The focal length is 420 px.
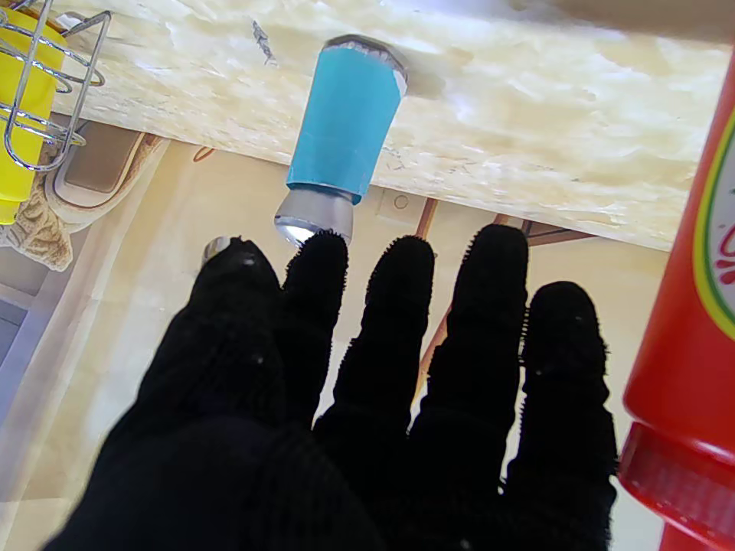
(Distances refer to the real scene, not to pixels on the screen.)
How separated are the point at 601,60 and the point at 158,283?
17.82 inches

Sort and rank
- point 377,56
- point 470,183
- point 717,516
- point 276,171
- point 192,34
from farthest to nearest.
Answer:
point 276,171 > point 470,183 > point 192,34 > point 377,56 > point 717,516

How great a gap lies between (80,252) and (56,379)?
0.509 ft

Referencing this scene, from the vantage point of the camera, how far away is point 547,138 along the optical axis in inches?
9.06

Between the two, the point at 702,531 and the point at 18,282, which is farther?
the point at 18,282

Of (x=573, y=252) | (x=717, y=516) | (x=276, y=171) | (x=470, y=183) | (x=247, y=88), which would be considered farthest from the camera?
(x=276, y=171)

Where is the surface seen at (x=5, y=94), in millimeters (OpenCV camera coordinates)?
(-227, -114, 238)

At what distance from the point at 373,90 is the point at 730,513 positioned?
0.175 meters

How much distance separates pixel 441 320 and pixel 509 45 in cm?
28.7

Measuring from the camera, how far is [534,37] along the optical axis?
156 millimetres

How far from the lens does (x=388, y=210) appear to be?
1.459 feet

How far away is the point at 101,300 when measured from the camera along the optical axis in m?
0.466

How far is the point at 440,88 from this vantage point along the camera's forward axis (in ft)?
0.677

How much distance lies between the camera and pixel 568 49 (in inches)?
6.19

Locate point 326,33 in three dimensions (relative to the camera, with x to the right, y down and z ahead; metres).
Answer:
(-0.019, -0.107, 0.185)

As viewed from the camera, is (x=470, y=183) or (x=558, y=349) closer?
(x=558, y=349)

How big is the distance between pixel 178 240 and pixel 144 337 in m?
0.118

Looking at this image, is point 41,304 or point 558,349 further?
point 41,304

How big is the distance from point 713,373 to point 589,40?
0.370 ft

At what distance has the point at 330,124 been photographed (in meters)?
0.183

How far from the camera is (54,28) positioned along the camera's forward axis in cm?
24.7

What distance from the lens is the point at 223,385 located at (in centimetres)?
6.4

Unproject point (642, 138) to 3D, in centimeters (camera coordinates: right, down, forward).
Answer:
(12.3, -6.2, 20.4)
